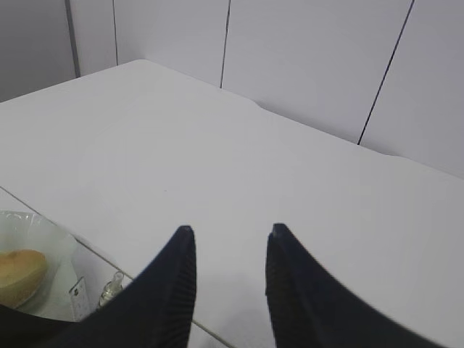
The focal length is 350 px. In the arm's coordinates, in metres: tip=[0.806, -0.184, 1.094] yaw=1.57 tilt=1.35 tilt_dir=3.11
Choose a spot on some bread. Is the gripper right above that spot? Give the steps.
Bread: pixel (23, 267)
Spot straight below the gripper: below the image
Offset right in the image ≈ -0.189 m
Offset up in the image ≈ 0.170 m
Image right, in the arm's axes = (cos(yaw), sin(yaw)) = (cos(1.57), sin(1.57)) = (0.001, 1.000)
Image up, in the arm's axes = (-sin(yaw), cos(yaw)) = (-1.000, 0.001)
Move = offset right × image right + offset up × image up = -0.189 × (0.001, 1.000) + 0.170 × (-1.000, 0.001) = (-0.170, -0.189) m
Goal = tip + move = (0.806, -0.184) + (-0.170, -0.189) = (0.636, -0.373) m
Length of the move = √((-0.170)² + (-0.189)²) = 0.254 m
Lined up (within 0.02 m)? 0.254 ≥ 0.02, so no
